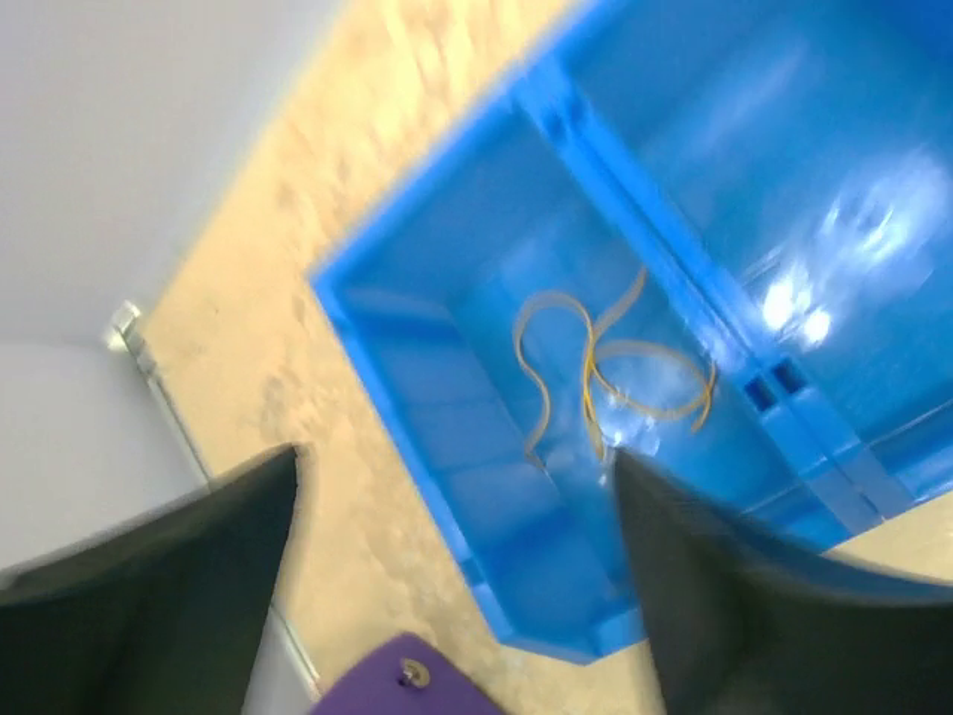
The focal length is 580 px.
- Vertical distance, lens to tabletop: 33.5 cm
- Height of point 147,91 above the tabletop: 7.9 cm
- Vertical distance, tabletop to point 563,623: 7.1 cm
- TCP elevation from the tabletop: 20.8 cm
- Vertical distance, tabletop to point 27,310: 7.7 cm
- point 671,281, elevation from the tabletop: 11.2 cm
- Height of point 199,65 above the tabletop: 5.6 cm
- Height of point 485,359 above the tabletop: 0.0 cm
